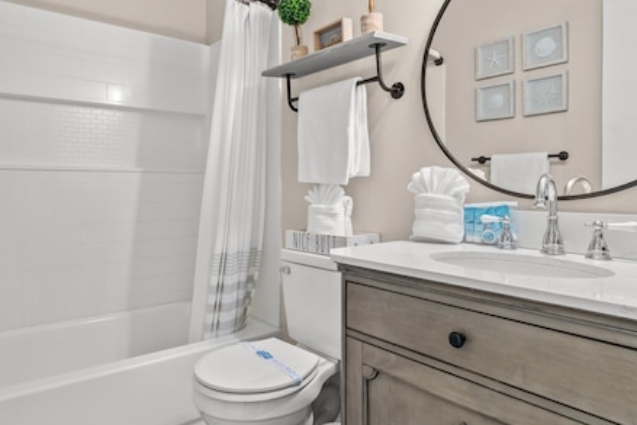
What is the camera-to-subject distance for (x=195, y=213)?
283cm

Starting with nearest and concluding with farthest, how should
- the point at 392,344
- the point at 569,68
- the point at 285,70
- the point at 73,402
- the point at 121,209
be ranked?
1. the point at 392,344
2. the point at 569,68
3. the point at 73,402
4. the point at 285,70
5. the point at 121,209

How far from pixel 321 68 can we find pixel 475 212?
973mm

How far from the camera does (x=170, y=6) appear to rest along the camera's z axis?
2.75 meters

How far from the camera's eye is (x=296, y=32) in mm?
2057

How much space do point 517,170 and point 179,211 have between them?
1.99 m

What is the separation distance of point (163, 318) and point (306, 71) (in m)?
1.66

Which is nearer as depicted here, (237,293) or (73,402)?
(73,402)

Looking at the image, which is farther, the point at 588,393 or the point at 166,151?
the point at 166,151

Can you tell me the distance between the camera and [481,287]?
2.99ft

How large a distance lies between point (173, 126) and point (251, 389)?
190 cm

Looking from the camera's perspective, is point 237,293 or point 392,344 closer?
point 392,344

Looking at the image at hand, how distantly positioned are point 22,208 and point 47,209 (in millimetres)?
118

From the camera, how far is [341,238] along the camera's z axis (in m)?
1.69

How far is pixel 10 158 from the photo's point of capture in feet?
7.02

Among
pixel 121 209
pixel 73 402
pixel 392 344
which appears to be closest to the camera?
pixel 392 344

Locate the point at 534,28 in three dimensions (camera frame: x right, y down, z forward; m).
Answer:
(0.62, -0.54, 1.37)

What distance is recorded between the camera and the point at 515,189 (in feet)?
4.68

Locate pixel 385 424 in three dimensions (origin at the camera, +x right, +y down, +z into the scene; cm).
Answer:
(15, 50, 112)

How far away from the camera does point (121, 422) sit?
1.74 meters

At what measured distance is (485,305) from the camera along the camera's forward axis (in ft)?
3.02

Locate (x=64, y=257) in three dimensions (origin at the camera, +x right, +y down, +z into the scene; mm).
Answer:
(-1375, 244, 2314)

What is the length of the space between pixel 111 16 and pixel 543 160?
2.39 m
